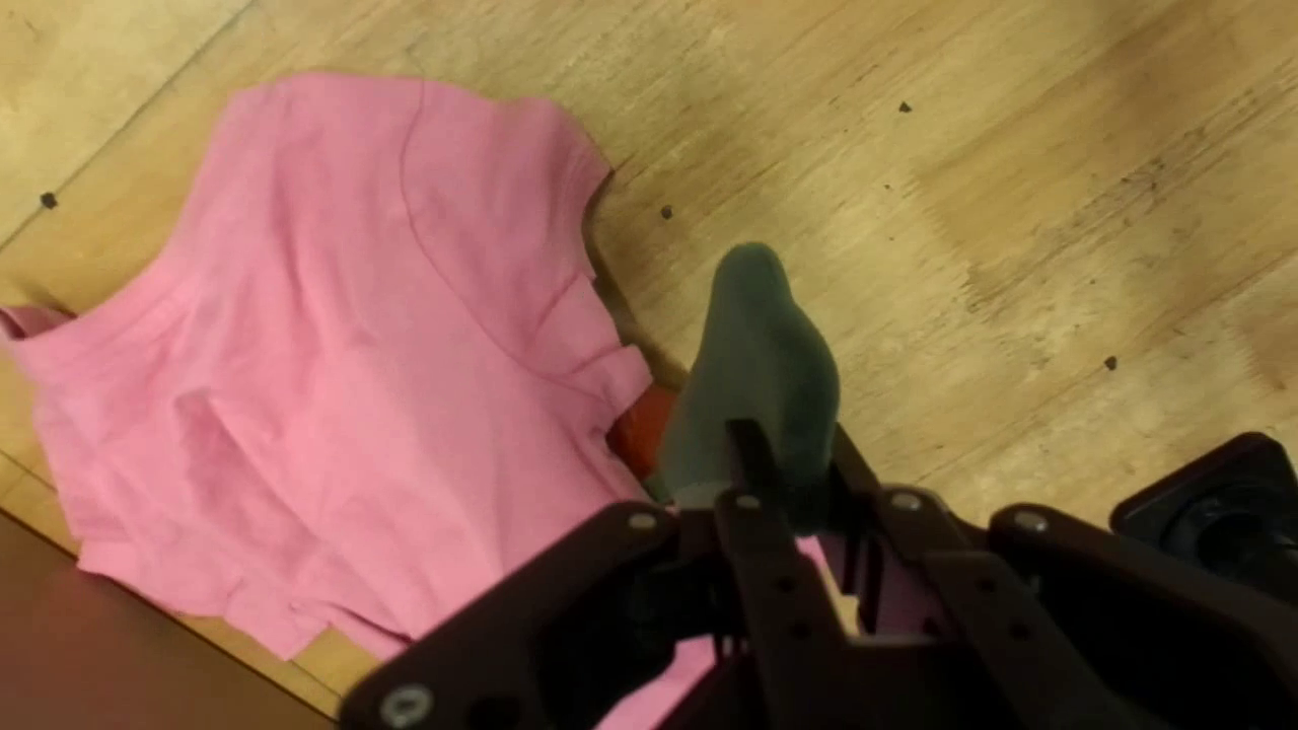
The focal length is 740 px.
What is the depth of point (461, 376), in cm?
27.9
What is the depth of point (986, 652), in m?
0.085
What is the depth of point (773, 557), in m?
0.104
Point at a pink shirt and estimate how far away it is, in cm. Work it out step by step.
Location: (336, 396)
Edges: (49, 461), (591, 283)
Span in the image = sqrt((591 - 49)**2 + (461 - 283)**2) = 570 px
True span ~ 22.9 cm
Distance = focal length * true span / span in the image = 740 * 22.9 / 570 = 29.7 cm
